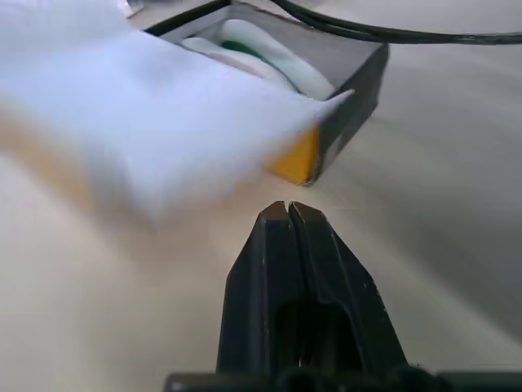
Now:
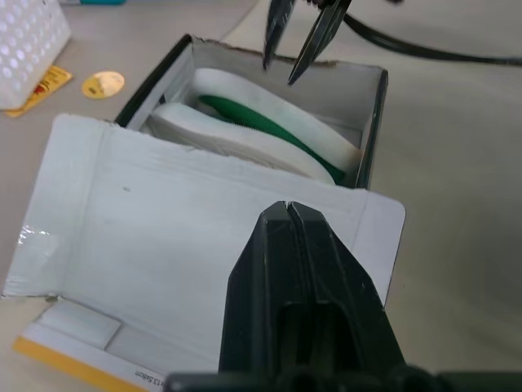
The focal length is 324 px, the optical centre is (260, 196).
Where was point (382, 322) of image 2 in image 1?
on the gripper
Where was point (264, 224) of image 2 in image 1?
on the gripper
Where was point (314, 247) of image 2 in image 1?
on the gripper
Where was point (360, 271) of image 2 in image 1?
on the gripper
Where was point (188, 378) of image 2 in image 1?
on the gripper
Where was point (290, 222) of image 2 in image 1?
on the gripper
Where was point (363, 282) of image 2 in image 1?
on the gripper
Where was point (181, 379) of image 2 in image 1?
on the gripper
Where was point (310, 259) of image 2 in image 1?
on the gripper
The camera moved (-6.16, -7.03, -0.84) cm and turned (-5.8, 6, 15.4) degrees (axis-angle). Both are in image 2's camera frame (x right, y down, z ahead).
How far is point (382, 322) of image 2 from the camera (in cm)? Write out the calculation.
Match in image 1: it moves with the camera, so can't triangulate
Depth by eye ≈ 6.0 cm
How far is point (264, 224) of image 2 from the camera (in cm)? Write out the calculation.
Match in image 1: it moves with the camera, so can't triangulate
Depth by eye ≈ 7.5 cm
